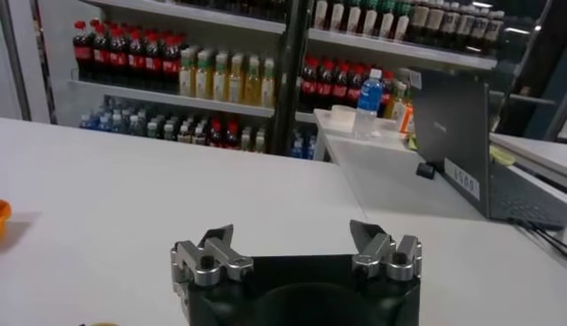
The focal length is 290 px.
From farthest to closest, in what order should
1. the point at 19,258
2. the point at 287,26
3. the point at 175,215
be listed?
the point at 287,26
the point at 175,215
the point at 19,258

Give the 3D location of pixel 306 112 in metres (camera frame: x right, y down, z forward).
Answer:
(0.087, -0.241, 1.310)

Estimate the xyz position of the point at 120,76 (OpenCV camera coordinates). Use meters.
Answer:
(-0.715, -0.386, 1.256)

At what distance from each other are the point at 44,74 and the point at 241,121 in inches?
31.63

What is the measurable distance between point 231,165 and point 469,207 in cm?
47.7

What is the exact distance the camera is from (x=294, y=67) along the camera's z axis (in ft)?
3.822

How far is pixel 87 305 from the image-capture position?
0.869 feet

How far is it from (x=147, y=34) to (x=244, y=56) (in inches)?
16.39

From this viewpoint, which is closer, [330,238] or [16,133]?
[330,238]

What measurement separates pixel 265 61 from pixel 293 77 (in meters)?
0.185

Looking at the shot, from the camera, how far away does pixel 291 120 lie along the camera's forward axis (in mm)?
1251

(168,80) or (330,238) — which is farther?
(168,80)

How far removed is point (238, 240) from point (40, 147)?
423 millimetres

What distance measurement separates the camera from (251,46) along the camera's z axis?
4.975 ft

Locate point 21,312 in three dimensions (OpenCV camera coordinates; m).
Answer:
(-0.227, 0.125, 0.251)

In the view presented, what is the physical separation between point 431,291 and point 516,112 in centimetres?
257.0

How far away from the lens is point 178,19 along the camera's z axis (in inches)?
56.35

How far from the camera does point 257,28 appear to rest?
1.203 meters

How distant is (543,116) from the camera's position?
2199 mm

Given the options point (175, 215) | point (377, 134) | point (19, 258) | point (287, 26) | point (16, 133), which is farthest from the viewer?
point (287, 26)

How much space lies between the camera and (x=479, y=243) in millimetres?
465

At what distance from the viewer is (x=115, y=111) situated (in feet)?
4.617
